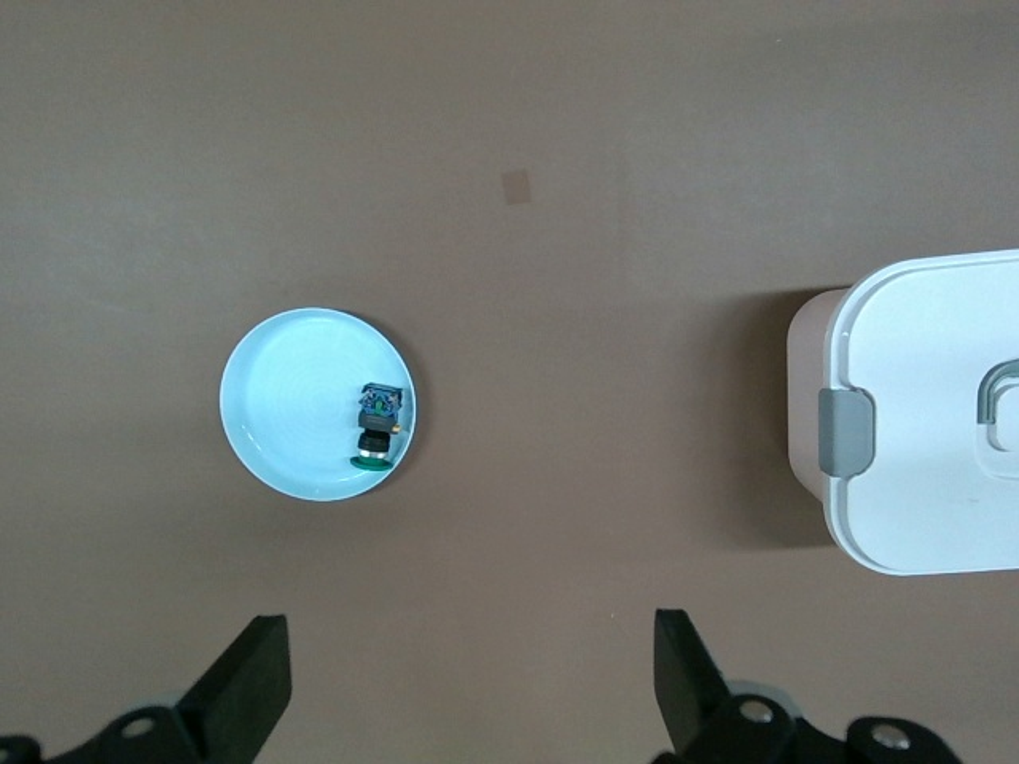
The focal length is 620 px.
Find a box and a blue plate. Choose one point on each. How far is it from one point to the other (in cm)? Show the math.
Box: at (924, 413), depth ≈ 43.9 cm
Blue plate: at (277, 405), depth ≈ 59.4 cm
Difference in the image plane ≈ 52.2 cm
Depth difference = 59.4 - 43.9 = 15.5 cm
Distance = sqrt(difference in the image plane^2 + depth difference^2) = sqrt(52.2^2 + 15.5^2) = 54.5 cm
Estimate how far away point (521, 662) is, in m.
0.64
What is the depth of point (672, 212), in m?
0.57
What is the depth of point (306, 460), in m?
0.60
